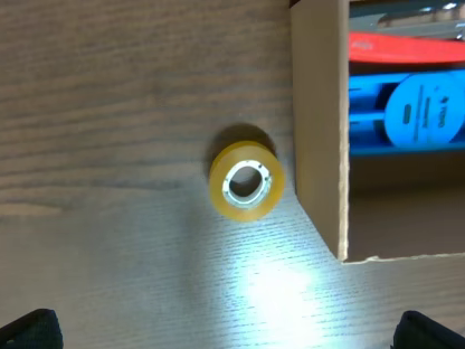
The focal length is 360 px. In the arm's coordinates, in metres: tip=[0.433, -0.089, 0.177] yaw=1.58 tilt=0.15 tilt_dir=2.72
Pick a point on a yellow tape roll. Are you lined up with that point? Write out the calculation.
Yellow tape roll: pixel (245, 154)
Going straight down, the gripper lands at: (207, 172)
Error right in the picture ≈ 0.025 m
Error up in the picture ≈ 0.014 m
Picture right, in the arm's axes = (cos(yaw), sin(yaw)) = (cos(1.58), sin(1.58)) = (-0.009, 1.000)
Picture up, in the arm's axes = (-sin(yaw), cos(yaw)) = (-1.000, -0.009)
Move = error right × picture right + error up × picture up = 0.025 × (-0.009, 1.000) + 0.014 × (-1.000, -0.009) = (-0.014, 0.025) m
Target = tip + move = (0.433, -0.089) + (-0.014, 0.025) = (0.419, -0.064) m
Distance to move = √((-0.014)² + 0.025²) = 0.029 m
Lined up (within 0.02 m)? 0.029 ≥ 0.02, so no
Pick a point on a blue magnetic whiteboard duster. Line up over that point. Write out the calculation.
Blue magnetic whiteboard duster: pixel (420, 112)
Going straight down, the gripper lands at: (207, 172)
Error right in the picture ≈ 0.138 m
Error up in the picture ≈ 0.045 m
Picture right, in the arm's axes = (cos(yaw), sin(yaw)) = (cos(1.58), sin(1.58)) = (-0.009, 1.000)
Picture up, in the arm's axes = (-sin(yaw), cos(yaw)) = (-1.000, -0.009)
Move = error right × picture right + error up × picture up = 0.138 × (-0.009, 1.000) + 0.045 × (-1.000, -0.009) = (-0.046, 0.138) m
Target = tip + move = (0.433, -0.089) + (-0.046, 0.138) = (0.387, 0.049) m
Distance to move = √((-0.046)² + 0.138²) = 0.145 m
Already lined up (within 0.02 m)? 0.145 ≥ 0.02, so no
